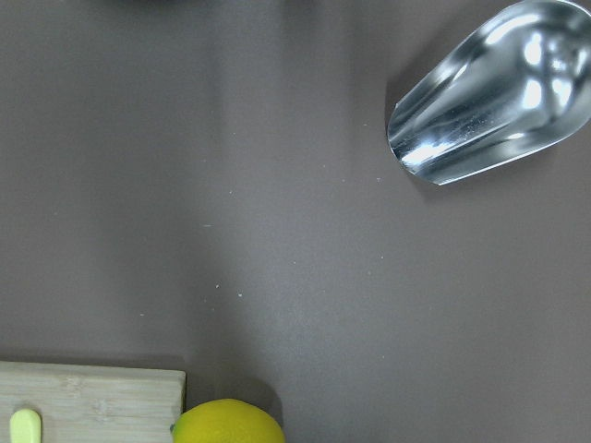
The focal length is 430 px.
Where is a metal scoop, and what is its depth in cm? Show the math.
Location: (510, 92)
Endpoints: (464, 41), (536, 151)
Size in pixels = √((536 − 464)² + (151 − 41)²) = 131 px
Actual size ≈ 9.5 cm
Distance = focal length × actual size ÷ size in pixels = 430 × 9.5 ÷ 131 = 31.2 cm
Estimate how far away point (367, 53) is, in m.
0.319
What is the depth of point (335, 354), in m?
0.364
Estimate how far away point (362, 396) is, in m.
0.372
